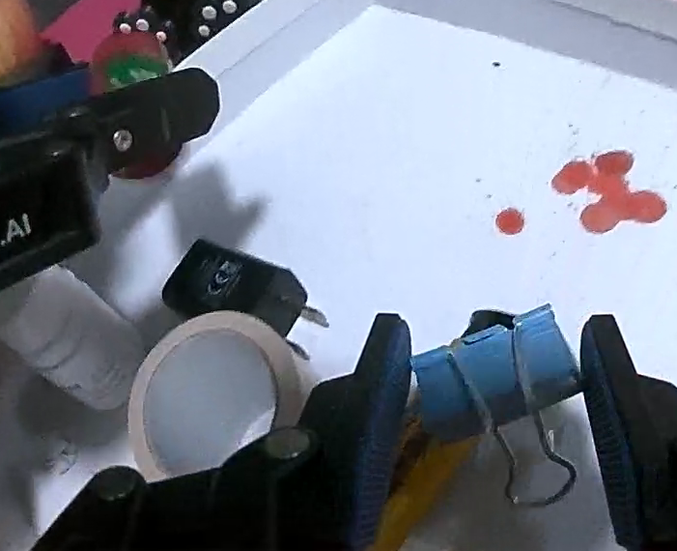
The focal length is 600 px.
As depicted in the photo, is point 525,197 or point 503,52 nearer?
point 525,197

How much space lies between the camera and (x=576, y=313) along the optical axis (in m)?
0.169

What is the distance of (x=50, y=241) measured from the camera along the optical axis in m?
0.096

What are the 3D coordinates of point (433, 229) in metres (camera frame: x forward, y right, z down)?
(0.204, 0.033, -0.016)

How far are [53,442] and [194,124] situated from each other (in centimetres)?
14.1

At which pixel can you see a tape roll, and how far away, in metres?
(210, 391), 0.163 metres

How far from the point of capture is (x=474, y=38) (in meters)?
0.255

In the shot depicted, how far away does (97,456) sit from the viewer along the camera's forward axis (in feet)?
0.655

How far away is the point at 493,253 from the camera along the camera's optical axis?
190 mm

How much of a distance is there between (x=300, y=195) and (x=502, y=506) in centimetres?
14.1

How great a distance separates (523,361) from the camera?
0.111 m

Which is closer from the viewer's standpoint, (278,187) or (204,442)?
(204,442)

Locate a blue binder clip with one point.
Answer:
[499,377]

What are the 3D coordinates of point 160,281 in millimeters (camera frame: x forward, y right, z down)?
(236, -73, 4)

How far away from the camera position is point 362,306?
0.197m

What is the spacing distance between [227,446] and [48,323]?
0.066 metres

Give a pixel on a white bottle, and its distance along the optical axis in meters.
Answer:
[74, 343], 0.182 meters

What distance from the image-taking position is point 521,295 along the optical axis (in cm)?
17.9

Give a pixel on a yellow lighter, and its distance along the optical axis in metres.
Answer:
(417, 488), 0.136 metres

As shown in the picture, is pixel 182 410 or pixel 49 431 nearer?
pixel 182 410
